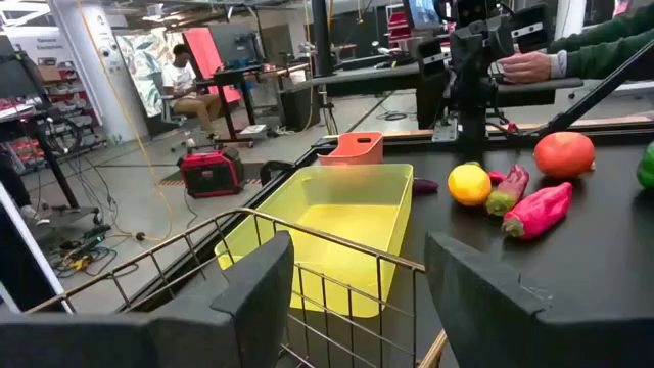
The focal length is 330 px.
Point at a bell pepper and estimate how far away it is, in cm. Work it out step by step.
Pixel: (542, 209)
Endpoints: (529, 196), (550, 226)
Size in the image = sqrt((550 - 529)^2 + (226 - 196)^2) = 37 px
True size ≈ 4.2 cm
Distance from the camera = focal length * true size / size in the image = 330 * 4.2 / 37 = 37.5 cm
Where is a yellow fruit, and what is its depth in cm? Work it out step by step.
Pixel: (468, 180)
Endpoints: (454, 169), (485, 200)
Size in the image = sqrt((485 - 454)^2 + (200 - 169)^2) = 44 px
True size ≈ 6.1 cm
Distance from the camera = focal length * true size / size in the image = 330 * 6.1 / 44 = 45.7 cm
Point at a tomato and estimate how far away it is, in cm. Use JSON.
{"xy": [564, 153], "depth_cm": 49.0}
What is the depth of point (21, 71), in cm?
232.3
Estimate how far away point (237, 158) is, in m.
3.032
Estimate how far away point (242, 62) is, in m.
4.265
